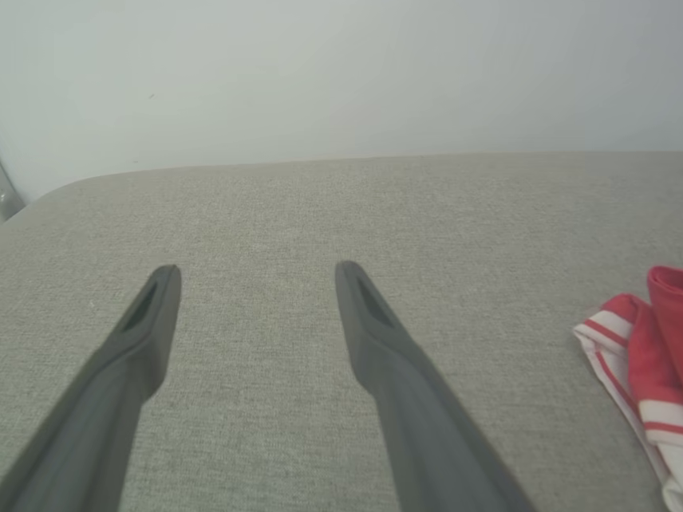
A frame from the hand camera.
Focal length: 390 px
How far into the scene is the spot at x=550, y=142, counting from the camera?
63.9 cm
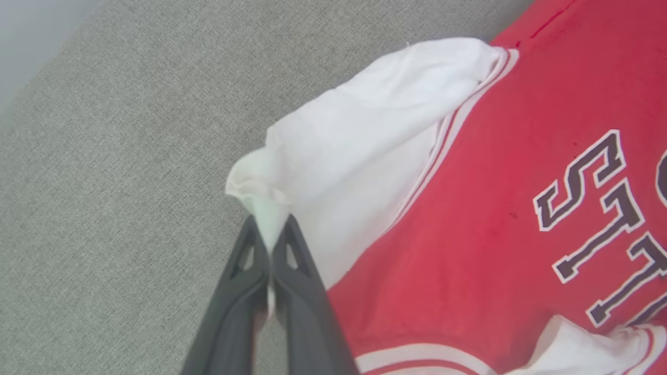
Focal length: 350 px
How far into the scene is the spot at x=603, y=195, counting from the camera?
22.6 cm
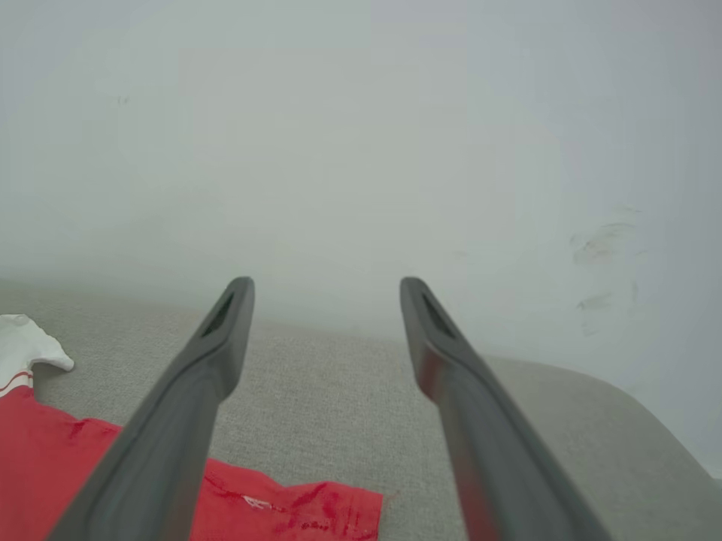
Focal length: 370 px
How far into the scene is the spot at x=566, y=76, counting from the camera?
48.8 cm
